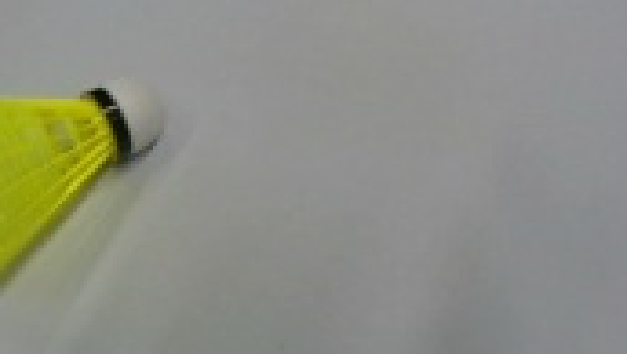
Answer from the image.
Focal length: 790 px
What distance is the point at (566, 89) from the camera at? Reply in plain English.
Measured from the camera, the point at (566, 89) is 0.293 metres away.
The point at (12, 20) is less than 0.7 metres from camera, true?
yes
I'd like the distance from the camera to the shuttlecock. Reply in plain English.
The photo places the shuttlecock at a depth of 0.254 metres.
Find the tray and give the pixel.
I don't see any tray in this image.
